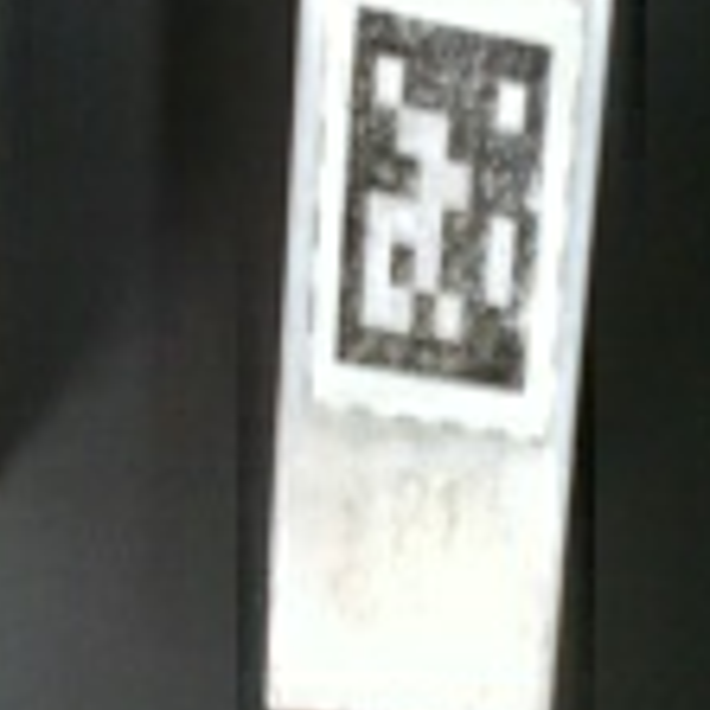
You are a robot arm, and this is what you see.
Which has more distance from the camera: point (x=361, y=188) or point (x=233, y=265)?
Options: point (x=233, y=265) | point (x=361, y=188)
point (x=233, y=265)
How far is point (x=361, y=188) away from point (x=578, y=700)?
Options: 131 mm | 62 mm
62 mm
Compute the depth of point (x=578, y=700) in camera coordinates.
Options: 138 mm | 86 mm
138 mm
